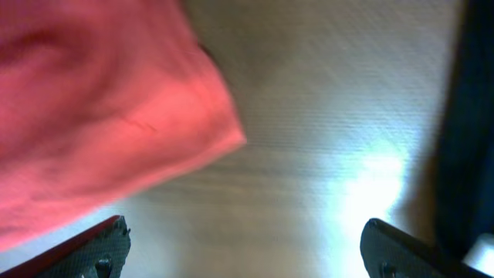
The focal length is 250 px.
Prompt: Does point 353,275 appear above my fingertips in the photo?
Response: no

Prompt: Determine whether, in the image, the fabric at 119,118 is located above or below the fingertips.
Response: above

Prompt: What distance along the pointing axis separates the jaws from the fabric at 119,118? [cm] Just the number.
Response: 7.9

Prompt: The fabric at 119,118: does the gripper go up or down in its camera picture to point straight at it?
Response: up

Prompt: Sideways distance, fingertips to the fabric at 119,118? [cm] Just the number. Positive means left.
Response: 8.1

